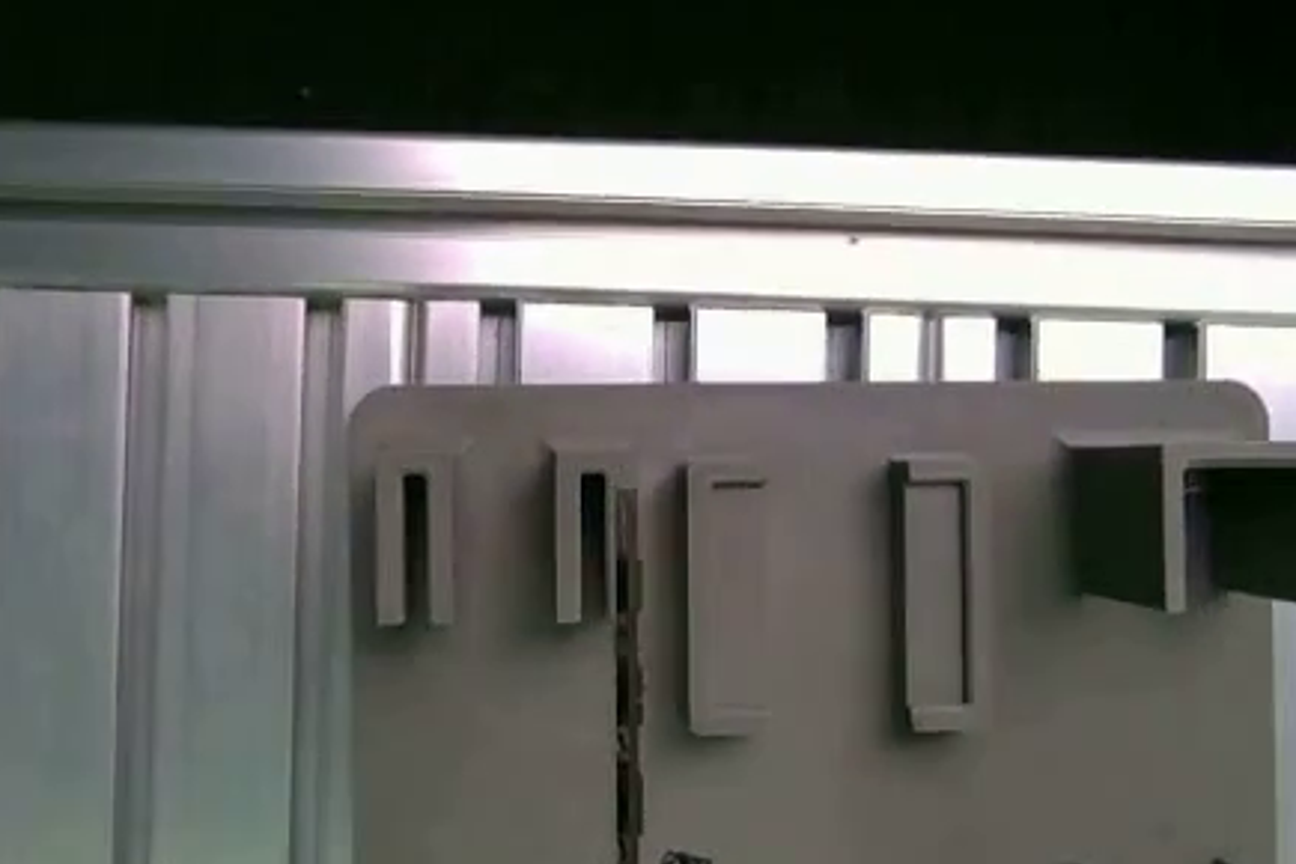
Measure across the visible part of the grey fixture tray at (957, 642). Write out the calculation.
True size ~ 20.7 cm
Opposite edges: (356, 741), (1273, 741)
Size in pixels = 1273 - 356 = 917 px
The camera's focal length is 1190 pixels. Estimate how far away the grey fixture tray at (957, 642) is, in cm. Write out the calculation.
Distance from the camera = focal length * true size / size in pixels = 1190 * 20.7 / 917 = 26.9 cm
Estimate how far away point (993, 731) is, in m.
0.262
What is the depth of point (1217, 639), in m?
0.265
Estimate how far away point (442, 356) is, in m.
0.267
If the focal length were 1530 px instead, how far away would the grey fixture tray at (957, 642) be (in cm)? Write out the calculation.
Distance from the camera = focal length * true size / size in pixels = 1530 * 20.7 / 917 = 34.5 cm
